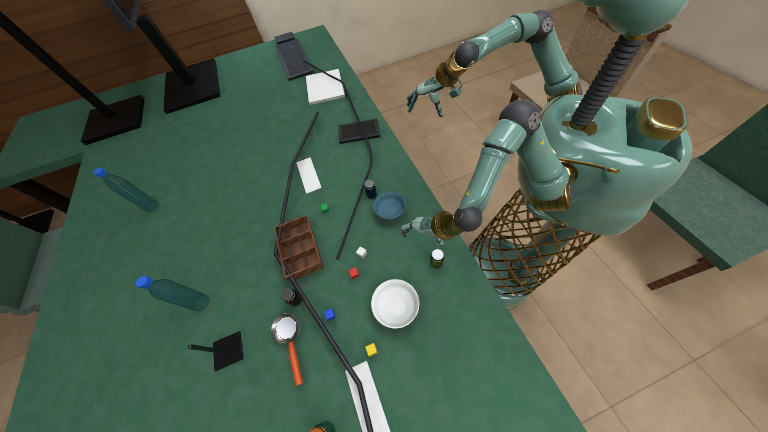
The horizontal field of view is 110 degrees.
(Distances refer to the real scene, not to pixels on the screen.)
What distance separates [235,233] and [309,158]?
0.46 m

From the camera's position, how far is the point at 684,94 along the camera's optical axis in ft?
7.45

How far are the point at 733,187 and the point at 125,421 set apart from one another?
2607mm

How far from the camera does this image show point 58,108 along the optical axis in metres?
1.74

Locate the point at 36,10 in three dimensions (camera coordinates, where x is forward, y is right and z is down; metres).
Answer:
(1.474, -1.888, -1.117)

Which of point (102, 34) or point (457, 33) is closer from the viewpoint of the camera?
point (102, 34)

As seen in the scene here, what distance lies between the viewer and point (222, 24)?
1819mm

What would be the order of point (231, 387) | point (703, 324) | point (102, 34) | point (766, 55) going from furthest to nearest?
point (766, 55) → point (102, 34) → point (703, 324) → point (231, 387)

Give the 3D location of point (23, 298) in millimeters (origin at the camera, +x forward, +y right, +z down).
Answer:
(1378, -1832, 419)

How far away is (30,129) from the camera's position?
1.65 meters

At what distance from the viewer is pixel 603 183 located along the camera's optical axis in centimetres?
63.8

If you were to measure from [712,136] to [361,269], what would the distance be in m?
2.85

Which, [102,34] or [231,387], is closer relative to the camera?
[231,387]

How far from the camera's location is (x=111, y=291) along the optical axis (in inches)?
40.36

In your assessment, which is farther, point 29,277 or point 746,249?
point 29,277

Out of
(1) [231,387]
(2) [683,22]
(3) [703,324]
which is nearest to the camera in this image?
(1) [231,387]

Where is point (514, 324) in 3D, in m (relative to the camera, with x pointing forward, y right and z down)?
(0.831, 0.400, 0.332)

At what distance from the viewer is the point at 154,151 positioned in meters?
1.42

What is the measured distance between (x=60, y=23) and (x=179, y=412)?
7.253 ft

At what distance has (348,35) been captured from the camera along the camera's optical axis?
2562mm

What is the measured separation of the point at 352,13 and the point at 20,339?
338.8 cm

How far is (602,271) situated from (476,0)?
280.4cm

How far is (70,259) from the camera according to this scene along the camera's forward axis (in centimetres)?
112.0
